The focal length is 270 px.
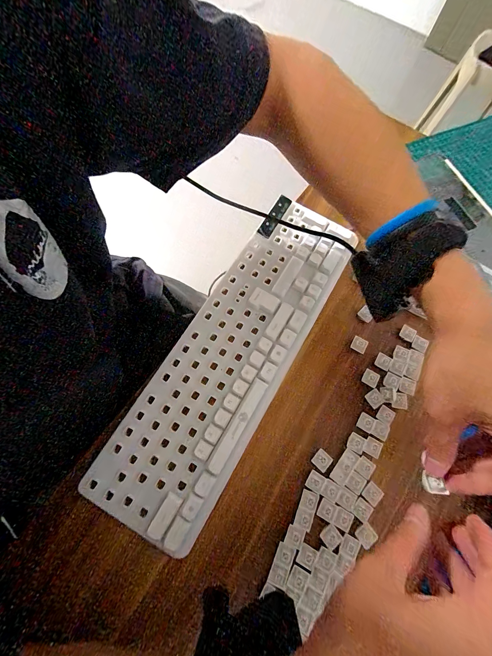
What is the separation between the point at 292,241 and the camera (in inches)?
13.84

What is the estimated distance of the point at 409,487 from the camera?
27.1 centimetres

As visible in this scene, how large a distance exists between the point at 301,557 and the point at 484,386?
22.5cm

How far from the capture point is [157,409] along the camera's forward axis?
28.8 cm

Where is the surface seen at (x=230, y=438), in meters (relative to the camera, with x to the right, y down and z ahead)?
(-0.015, 0.113, 0.274)

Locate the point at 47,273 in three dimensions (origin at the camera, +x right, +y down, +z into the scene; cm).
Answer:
(-17.0, -4.7, 23.3)

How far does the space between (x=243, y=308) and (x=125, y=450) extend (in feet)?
0.647

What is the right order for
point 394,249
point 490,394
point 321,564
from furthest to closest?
point 321,564
point 394,249
point 490,394

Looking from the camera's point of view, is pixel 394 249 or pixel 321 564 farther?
pixel 321 564

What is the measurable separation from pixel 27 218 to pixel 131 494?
0.257 m

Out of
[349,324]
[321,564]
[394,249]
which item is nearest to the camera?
[394,249]

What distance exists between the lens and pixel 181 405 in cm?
28.9

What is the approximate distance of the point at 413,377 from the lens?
307 millimetres

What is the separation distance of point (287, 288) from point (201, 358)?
0.445 feet

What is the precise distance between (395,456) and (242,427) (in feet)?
0.550

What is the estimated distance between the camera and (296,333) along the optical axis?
1.032 feet

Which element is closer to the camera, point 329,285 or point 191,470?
point 191,470

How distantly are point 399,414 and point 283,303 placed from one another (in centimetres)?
18.1

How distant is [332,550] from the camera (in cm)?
25.6

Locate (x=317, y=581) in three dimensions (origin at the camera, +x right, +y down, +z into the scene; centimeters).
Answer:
(6.7, 23.9, 24.9)

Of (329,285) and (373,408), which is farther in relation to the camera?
(329,285)

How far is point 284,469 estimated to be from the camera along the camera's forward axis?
282 millimetres

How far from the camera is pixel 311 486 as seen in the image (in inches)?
10.71
